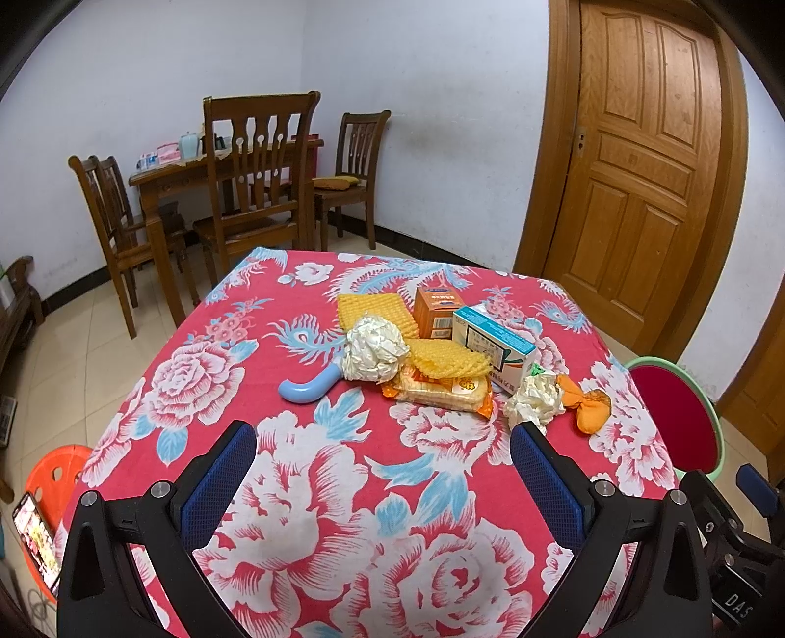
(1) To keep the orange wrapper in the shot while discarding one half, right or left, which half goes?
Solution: Left.
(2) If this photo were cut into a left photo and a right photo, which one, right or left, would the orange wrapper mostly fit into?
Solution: Right.
